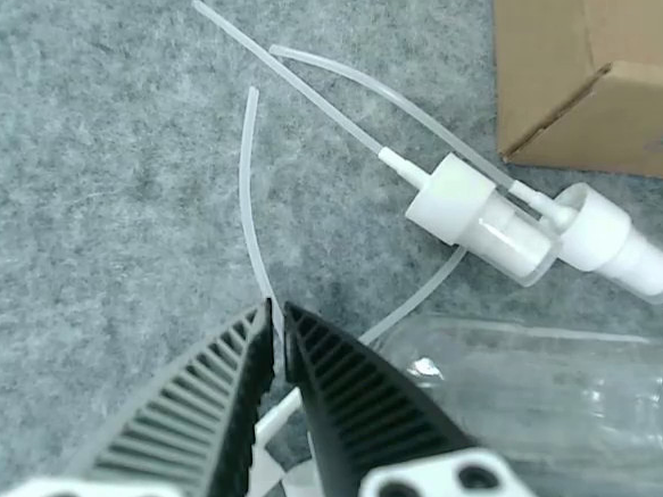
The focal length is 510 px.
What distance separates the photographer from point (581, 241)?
15.5 cm

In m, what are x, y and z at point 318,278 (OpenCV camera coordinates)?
(-0.004, 0.010, 0.171)

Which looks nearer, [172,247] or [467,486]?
[467,486]

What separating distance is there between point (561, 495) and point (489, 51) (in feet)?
0.512

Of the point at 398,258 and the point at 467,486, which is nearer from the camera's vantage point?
the point at 467,486

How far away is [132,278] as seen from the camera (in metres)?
0.167

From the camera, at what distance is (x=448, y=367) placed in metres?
0.161

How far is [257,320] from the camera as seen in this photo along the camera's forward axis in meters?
0.129

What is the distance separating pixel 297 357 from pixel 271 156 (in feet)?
0.272

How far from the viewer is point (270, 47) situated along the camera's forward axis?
0.620 ft

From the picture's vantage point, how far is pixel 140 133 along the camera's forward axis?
17.8 cm

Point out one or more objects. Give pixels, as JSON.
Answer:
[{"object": "spray tops", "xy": [481, 223]}]

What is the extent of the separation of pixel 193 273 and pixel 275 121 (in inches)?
2.40

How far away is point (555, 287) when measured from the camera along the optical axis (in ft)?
0.582

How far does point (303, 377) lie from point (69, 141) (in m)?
0.122

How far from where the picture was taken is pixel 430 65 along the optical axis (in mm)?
193

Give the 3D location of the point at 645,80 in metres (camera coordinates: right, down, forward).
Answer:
(0.079, -0.043, 0.131)
